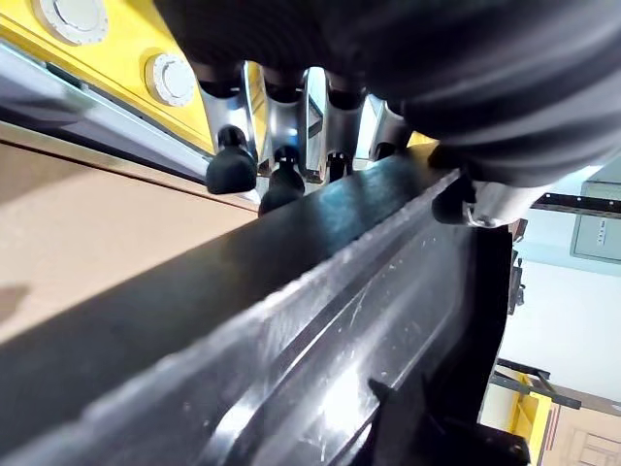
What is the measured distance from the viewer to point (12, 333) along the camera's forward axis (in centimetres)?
18.2

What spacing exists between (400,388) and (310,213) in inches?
5.40

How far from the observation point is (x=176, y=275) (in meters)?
0.063

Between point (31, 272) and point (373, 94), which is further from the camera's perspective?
point (31, 272)

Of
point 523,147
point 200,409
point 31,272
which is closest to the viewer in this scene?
point 523,147

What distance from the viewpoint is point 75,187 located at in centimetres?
19.9

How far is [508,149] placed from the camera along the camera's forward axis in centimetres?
6.5

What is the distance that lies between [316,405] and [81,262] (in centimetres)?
18.9

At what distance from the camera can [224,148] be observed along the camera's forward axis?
12.2 centimetres

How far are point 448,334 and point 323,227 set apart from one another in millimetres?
165

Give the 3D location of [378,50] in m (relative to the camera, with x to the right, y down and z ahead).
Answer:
(0.010, -0.033, 0.050)

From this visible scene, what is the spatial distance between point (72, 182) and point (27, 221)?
3.5 cm

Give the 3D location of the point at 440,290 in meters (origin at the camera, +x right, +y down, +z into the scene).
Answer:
(0.080, 0.026, 0.198)

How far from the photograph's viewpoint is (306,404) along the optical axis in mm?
132

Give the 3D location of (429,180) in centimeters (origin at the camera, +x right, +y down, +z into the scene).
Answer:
(3.5, -2.2, 9.5)

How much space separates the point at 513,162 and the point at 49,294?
0.842 feet

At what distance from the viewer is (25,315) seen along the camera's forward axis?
187 mm

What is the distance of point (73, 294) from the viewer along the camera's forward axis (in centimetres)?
20.9

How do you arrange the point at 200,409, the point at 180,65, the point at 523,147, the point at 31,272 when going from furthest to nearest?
the point at 180,65 > the point at 31,272 > the point at 200,409 > the point at 523,147

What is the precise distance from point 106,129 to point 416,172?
0.771 ft

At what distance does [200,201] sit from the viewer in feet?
0.999

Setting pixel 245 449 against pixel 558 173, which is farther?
pixel 245 449
